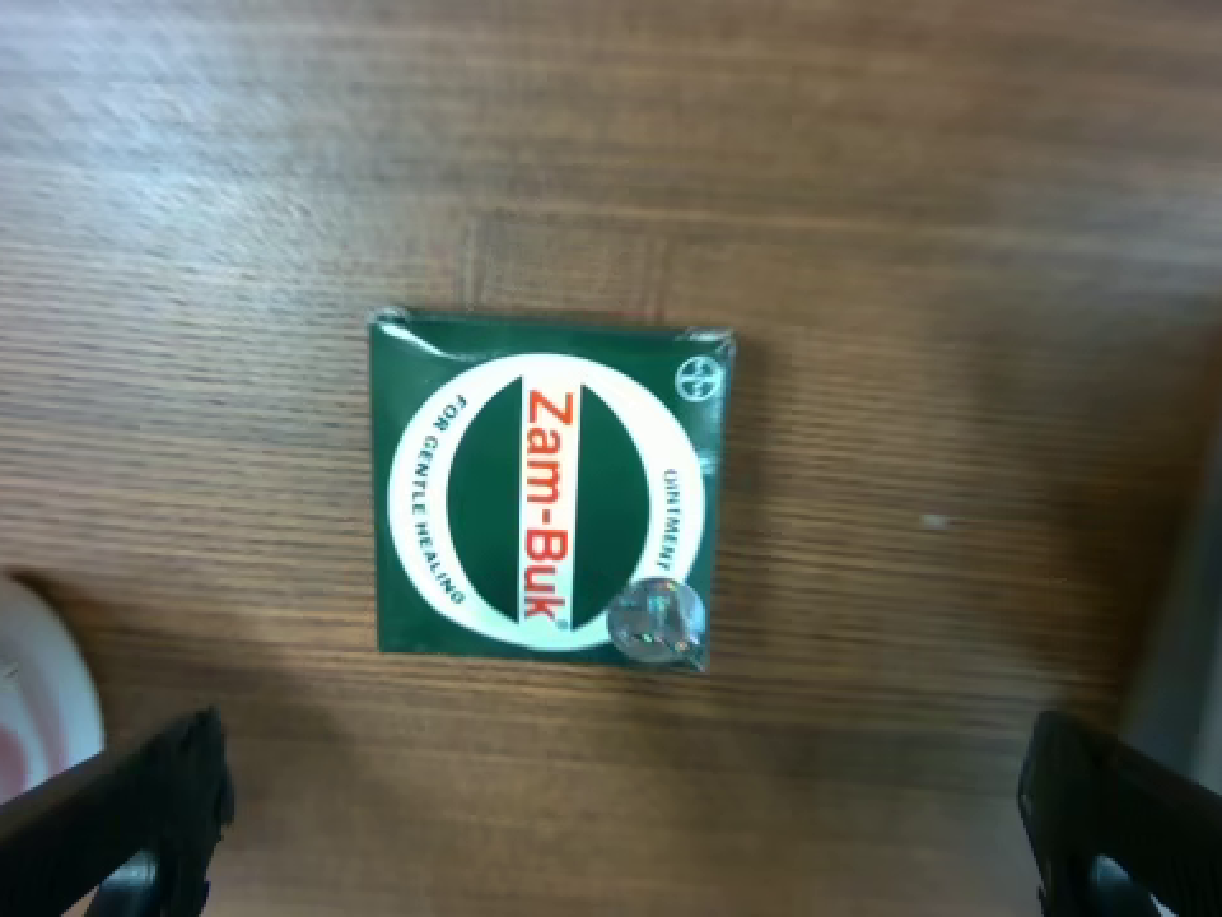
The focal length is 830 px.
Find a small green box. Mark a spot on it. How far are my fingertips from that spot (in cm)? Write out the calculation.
Where the fingertips would meet: pixel (626, 753), depth ~ 9.5 cm
Small green box: pixel (546, 421), depth ~ 14.4 cm
Forward = object depth - fingertip depth = 14.4 - 9.5 = 4.9 cm
Right of the fingertips ~ -1.4 cm
Down from the fingertips ~ -4.1 cm
Total distance = sqrt(forward**2 + right**2 + down**2) = sqrt(4.9**2 + (-1.4)**2 + (-4.1)**2) = 6.5 cm
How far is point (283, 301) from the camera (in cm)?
16.5
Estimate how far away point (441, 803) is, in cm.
18.9
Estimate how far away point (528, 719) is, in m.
0.185
